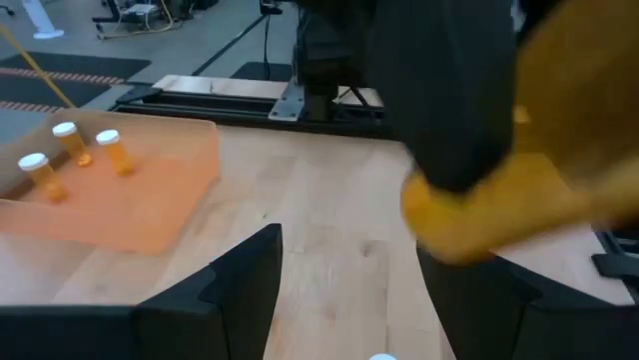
How far forward until the jaws are level with the orange tray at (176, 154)? Answer in centimetres.
Answer: 37.1
Which way must you shift to be aligned with the orange tray: left or right?
Answer: left
